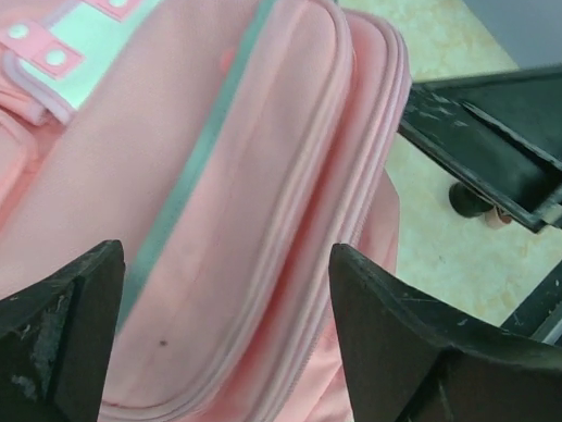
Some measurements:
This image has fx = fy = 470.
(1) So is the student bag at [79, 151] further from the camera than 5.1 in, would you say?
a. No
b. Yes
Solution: b.
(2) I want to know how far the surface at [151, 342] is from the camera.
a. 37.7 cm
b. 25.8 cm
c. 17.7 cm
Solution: c.
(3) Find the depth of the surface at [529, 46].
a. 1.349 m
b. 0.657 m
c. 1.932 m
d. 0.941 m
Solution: b.
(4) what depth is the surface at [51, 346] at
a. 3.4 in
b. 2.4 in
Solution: a.
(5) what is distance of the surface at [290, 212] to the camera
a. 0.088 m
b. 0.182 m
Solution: b.
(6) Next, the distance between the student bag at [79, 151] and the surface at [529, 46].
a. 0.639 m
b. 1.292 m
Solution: a.
